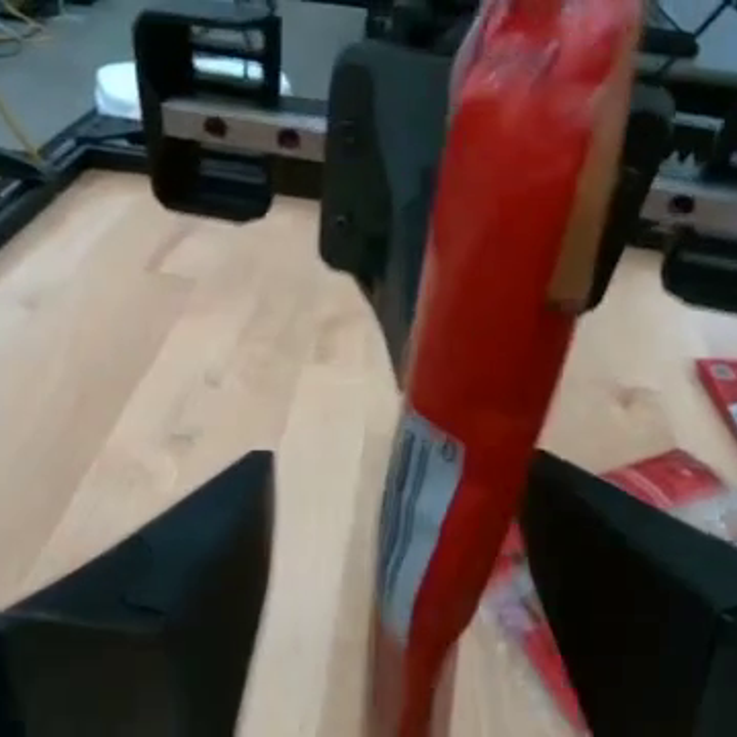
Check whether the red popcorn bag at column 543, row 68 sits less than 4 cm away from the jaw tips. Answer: no
